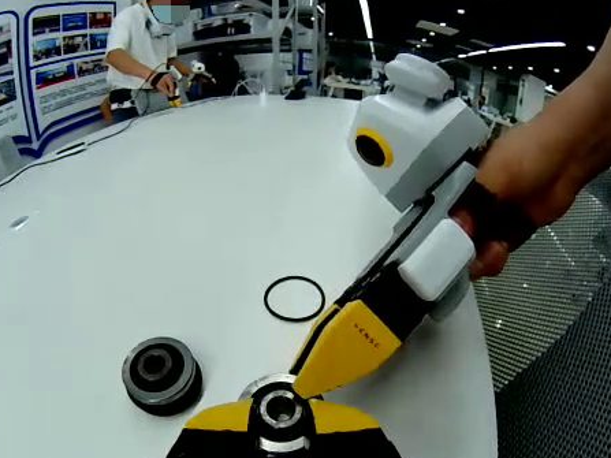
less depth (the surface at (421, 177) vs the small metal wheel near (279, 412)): the small metal wheel near (279, 412)
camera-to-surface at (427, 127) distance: 13.0 centimeters
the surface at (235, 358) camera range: 15.3 centimeters
